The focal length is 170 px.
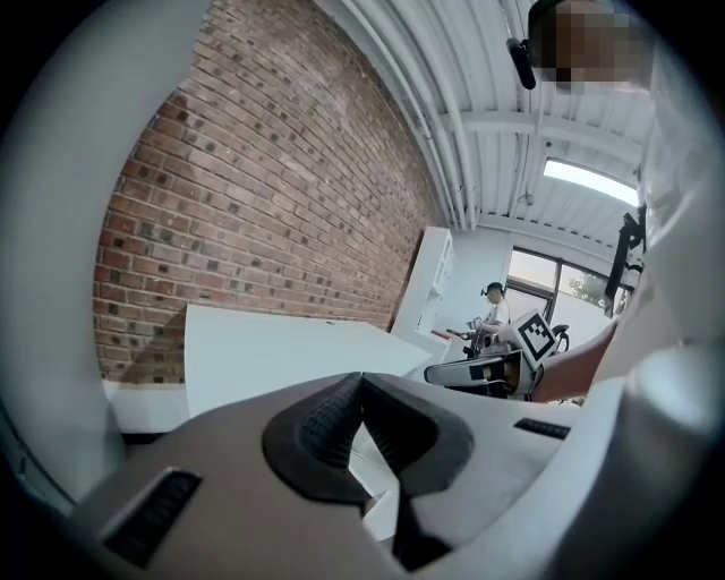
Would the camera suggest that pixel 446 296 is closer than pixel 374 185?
No

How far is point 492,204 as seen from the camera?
7.513 ft

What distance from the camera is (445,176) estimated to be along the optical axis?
69.97 inches

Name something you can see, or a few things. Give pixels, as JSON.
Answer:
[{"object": "person", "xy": [493, 312]}]

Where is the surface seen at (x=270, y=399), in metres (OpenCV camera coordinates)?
(-0.043, 0.052, 0.069)

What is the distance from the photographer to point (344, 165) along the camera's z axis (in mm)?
884

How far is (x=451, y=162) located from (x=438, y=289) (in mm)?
1478

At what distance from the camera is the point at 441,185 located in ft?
6.311

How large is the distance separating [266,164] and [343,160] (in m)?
0.471

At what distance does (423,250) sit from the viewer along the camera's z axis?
184.7 centimetres

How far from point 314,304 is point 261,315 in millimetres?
342

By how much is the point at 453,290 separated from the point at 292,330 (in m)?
2.753

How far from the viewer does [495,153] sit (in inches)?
53.49

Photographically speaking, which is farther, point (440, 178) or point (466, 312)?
point (466, 312)

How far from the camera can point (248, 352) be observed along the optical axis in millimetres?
439

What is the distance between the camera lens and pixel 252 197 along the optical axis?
595 mm

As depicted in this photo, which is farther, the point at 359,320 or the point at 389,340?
the point at 359,320

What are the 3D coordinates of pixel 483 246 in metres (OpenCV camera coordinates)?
(2.190, -0.782, 2.610)
